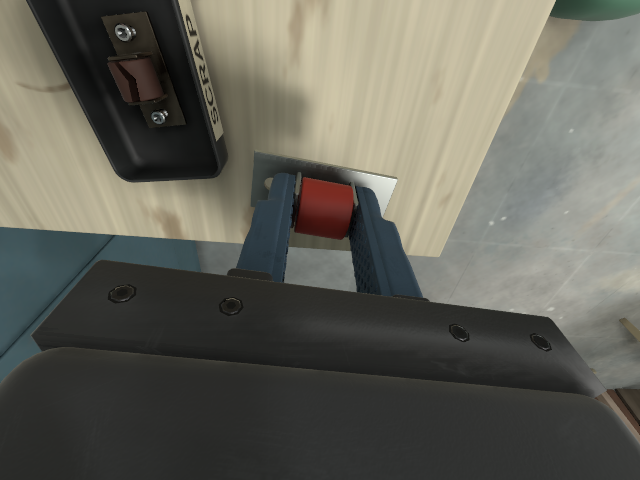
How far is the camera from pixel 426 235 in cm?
32.0

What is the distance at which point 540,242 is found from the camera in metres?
1.32

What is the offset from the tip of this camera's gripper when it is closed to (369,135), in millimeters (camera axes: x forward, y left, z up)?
(102, -42, 69)

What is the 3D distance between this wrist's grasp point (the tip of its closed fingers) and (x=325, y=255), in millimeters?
1214

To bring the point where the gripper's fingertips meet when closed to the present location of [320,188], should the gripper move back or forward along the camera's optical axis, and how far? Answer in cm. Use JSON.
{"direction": "back", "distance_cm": 2.0}

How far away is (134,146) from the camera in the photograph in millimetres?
255

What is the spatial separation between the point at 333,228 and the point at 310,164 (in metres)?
0.04

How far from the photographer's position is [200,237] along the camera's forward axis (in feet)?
1.05

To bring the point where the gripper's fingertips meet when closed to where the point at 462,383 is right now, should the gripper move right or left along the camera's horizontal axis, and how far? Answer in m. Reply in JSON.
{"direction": "right", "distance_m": 0.027}

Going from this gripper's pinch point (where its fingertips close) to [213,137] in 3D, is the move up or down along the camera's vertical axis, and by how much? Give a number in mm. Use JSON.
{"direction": "up", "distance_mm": 57}

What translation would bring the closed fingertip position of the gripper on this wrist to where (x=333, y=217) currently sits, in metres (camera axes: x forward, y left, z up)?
(-0.021, -0.005, -0.012)

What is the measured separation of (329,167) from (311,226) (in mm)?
34

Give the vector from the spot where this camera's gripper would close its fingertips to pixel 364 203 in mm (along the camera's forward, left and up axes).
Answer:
(-18, -19, -5)

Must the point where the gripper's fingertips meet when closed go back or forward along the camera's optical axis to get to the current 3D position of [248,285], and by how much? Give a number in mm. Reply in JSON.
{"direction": "back", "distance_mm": 87}

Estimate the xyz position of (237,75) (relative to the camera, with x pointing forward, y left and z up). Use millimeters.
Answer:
(225, 64, 127)

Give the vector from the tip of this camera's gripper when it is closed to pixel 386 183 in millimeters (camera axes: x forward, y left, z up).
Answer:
(0, -34, 7)

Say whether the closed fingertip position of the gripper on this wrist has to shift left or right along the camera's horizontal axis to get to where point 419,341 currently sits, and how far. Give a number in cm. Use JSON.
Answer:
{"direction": "right", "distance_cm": 2.0}

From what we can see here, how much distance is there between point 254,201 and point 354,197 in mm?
56

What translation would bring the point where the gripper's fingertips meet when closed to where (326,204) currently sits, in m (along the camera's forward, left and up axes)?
(-0.022, -0.002, -0.006)

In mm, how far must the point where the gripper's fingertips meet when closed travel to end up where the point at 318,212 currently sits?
25
